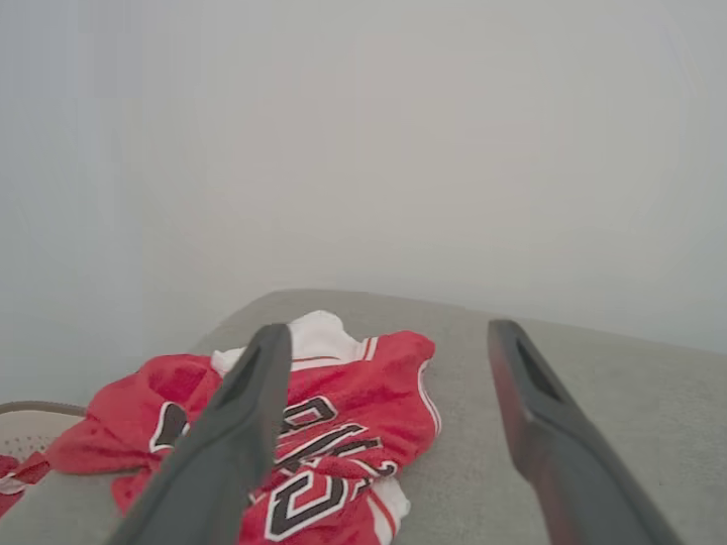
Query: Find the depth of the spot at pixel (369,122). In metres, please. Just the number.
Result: 0.627
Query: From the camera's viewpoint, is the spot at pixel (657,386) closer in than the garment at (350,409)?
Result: nope
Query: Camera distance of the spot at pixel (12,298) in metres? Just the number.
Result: 0.677
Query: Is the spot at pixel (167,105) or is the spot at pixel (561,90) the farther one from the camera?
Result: spot at pixel (167,105)
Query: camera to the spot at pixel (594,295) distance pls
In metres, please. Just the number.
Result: 0.640
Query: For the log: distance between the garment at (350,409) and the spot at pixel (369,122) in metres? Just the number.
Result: 0.424
